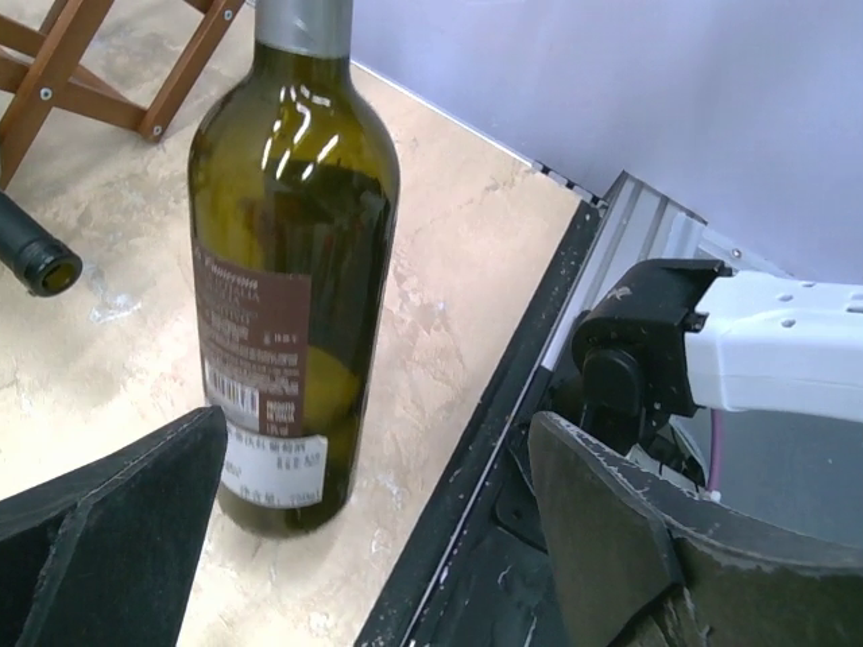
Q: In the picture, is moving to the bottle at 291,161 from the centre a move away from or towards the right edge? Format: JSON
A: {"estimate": "away from"}
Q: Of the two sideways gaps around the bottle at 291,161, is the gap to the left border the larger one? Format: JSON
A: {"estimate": "no"}
